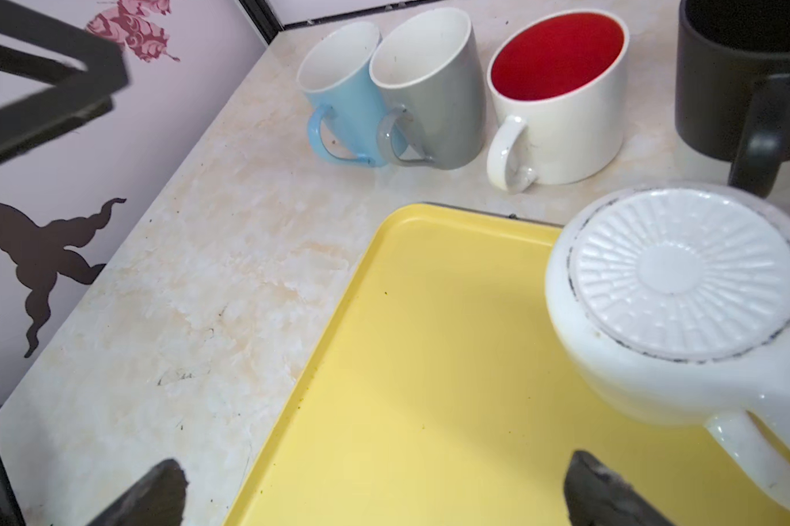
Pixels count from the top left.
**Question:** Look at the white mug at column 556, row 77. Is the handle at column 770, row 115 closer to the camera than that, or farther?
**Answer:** Closer

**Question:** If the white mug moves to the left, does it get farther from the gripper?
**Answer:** No

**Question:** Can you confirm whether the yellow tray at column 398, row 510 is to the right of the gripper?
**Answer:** Yes

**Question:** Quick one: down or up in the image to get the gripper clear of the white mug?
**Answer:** Down

